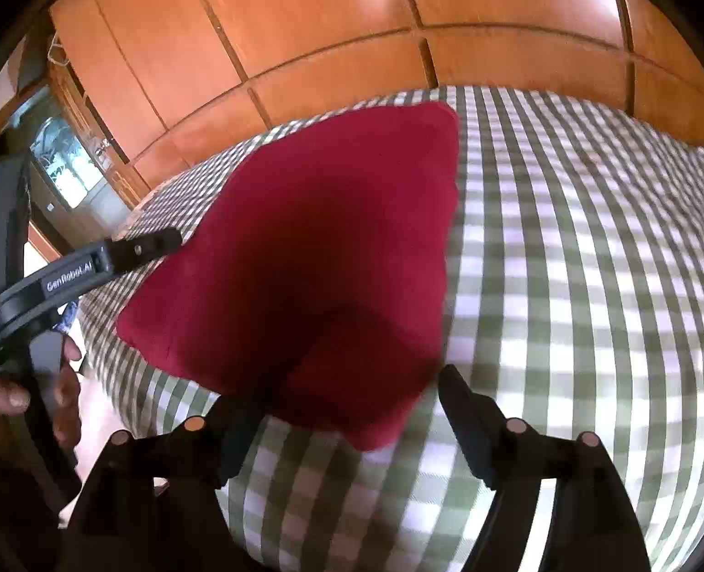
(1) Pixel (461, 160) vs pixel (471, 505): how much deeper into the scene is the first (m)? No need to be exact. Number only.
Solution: 0.15
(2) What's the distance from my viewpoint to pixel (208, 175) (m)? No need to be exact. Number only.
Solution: 0.50
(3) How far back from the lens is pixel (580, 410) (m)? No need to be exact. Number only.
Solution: 0.09
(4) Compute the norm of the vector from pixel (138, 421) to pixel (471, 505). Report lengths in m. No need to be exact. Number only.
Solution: 0.26
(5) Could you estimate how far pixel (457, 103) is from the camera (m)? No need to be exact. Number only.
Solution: 0.32
